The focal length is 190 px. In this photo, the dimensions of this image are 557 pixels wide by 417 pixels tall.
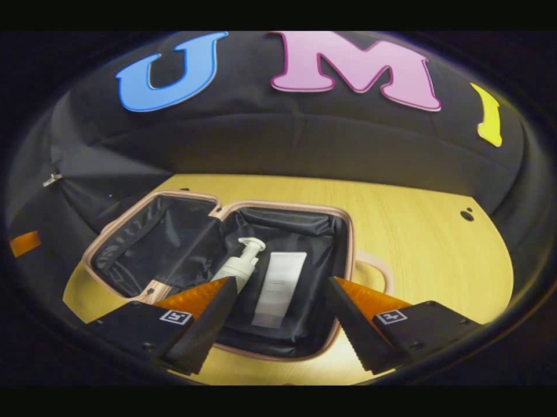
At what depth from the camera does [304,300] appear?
0.237m

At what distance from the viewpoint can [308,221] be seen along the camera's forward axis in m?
0.328

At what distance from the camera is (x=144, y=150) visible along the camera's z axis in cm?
47.6

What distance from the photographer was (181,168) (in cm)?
55.8

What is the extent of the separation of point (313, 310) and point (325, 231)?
16.2cm

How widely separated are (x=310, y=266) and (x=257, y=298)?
10.5 cm

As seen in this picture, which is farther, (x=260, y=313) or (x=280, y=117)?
(x=280, y=117)

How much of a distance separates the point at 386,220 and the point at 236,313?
1.231 ft

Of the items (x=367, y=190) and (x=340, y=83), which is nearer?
(x=340, y=83)

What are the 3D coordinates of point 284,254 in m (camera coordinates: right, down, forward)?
(0.010, 0.092, 0.315)

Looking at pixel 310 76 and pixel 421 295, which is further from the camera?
pixel 310 76

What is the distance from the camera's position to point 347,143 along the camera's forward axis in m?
0.390

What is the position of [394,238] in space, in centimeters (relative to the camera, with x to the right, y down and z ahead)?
(24.5, 7.0, 32.9)

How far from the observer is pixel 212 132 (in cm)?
40.6

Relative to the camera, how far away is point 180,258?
0.823 feet

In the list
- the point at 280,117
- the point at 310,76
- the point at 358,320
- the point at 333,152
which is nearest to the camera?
the point at 358,320

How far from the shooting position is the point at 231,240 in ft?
1.126

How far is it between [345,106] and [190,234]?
41.6 cm

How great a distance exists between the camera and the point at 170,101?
311 millimetres

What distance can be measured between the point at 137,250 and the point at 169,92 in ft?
1.308

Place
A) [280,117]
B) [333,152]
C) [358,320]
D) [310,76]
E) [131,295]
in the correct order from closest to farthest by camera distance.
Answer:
[358,320] → [131,295] → [310,76] → [280,117] → [333,152]

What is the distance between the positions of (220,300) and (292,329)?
16.3 centimetres

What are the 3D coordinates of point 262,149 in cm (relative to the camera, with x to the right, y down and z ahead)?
(-4.1, -17.3, 44.9)
